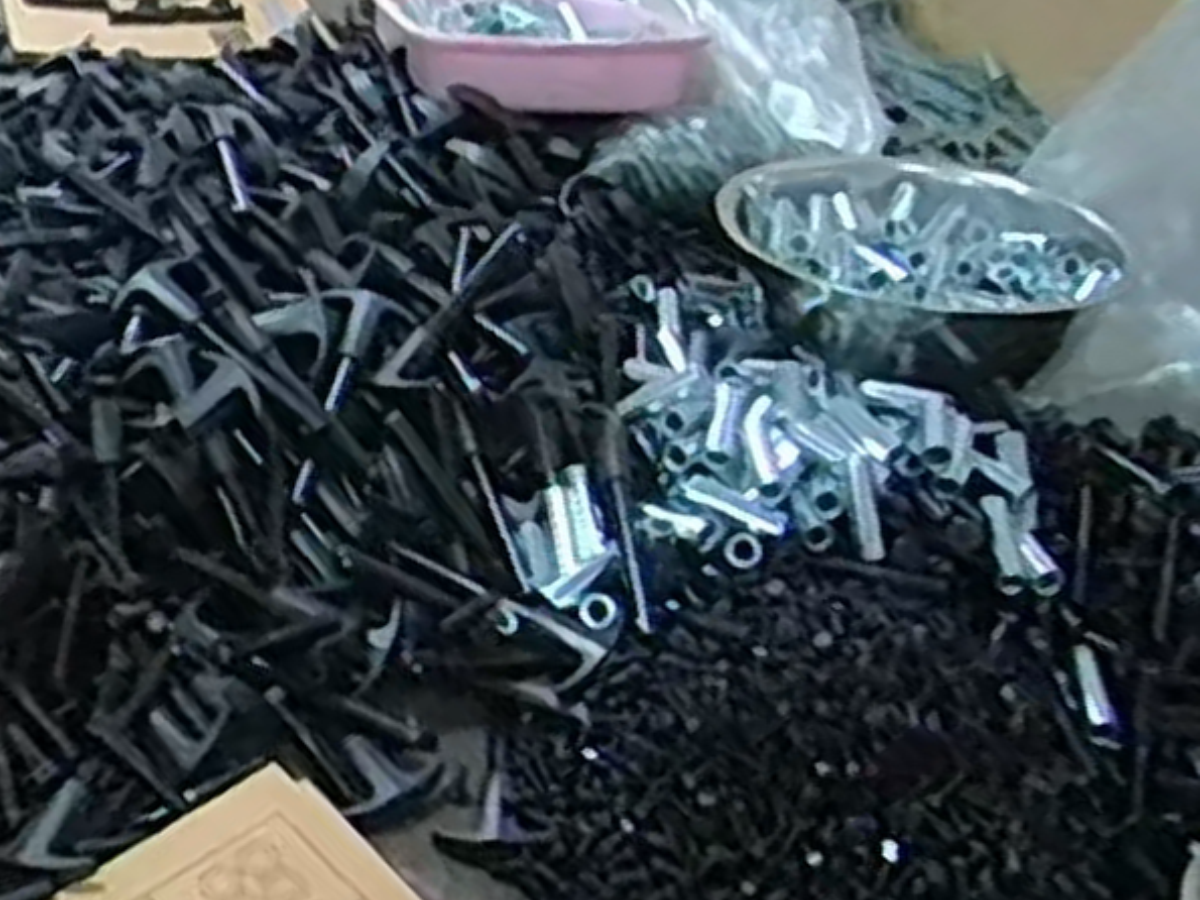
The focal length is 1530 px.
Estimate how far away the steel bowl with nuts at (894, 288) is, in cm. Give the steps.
Edges: (715, 199), (1125, 272)
Real span ≈ 26.5 cm
Apparent span = √((1125 − 715)² + (272 − 199)²) = 416 px
Distance = focal length × real span / apparent span = 1530 × 26.5 / 416 = 97.5 cm
